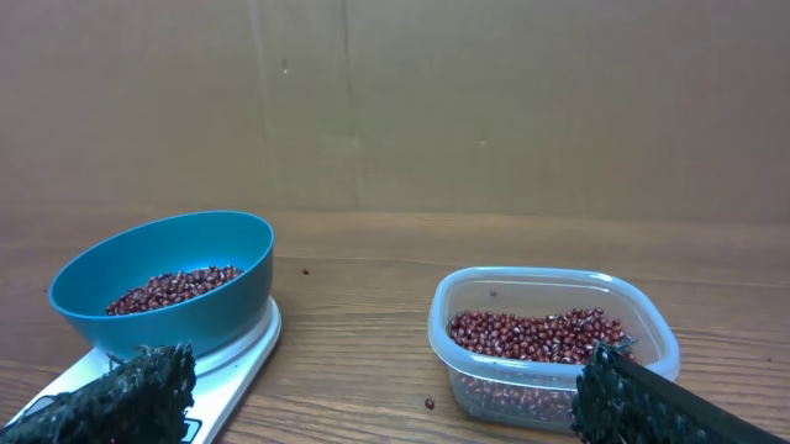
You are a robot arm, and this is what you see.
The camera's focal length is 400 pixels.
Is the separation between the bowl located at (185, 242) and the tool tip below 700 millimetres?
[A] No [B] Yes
[B] Yes

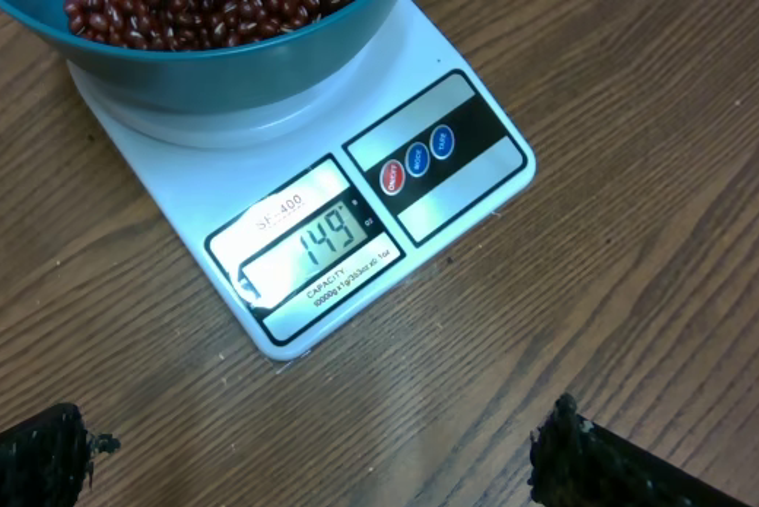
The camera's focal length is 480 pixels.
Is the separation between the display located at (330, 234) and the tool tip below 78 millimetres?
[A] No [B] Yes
[A] No

